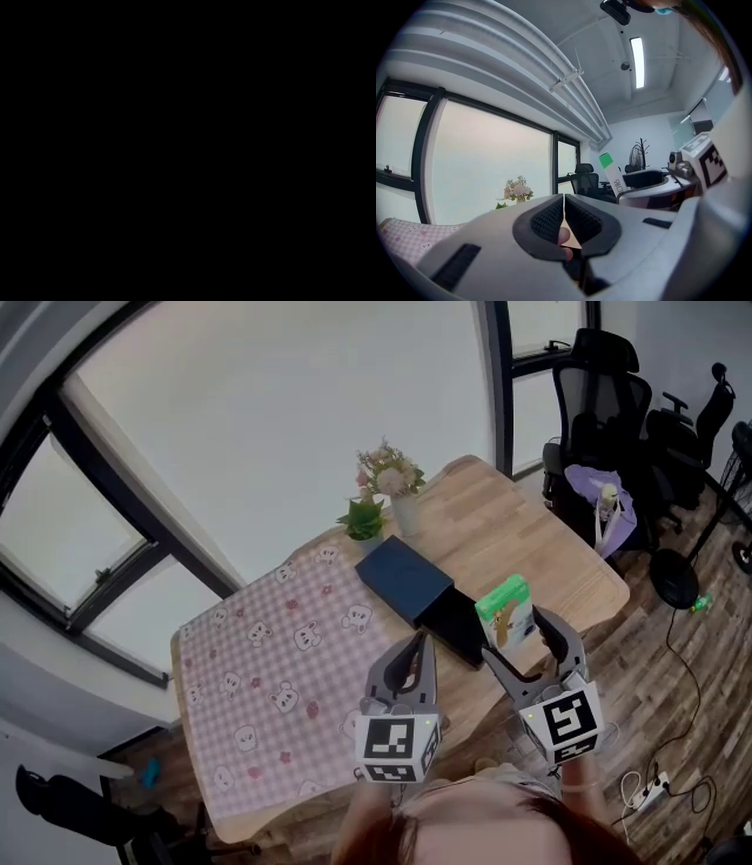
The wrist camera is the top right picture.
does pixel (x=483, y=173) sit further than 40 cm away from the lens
yep
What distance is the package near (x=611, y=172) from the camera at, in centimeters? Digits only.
13.0
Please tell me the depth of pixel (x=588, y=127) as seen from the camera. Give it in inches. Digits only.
79.2
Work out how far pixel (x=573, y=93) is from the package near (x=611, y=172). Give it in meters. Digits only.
1.211
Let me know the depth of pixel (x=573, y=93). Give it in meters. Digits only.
1.050
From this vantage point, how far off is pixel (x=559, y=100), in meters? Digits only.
1.165
